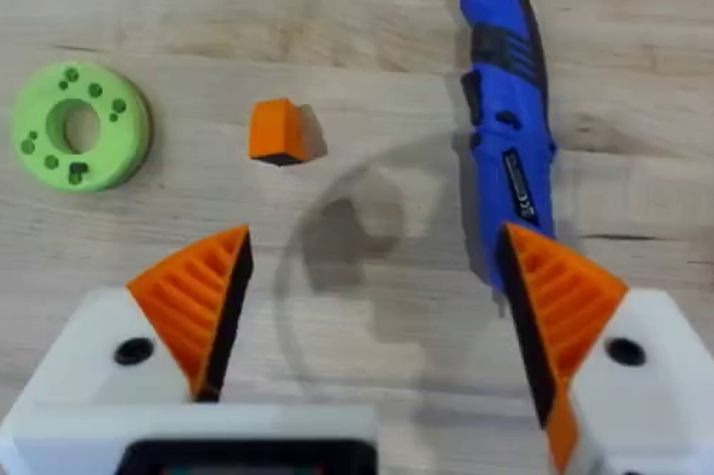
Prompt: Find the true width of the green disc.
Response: Around 9.0 cm.

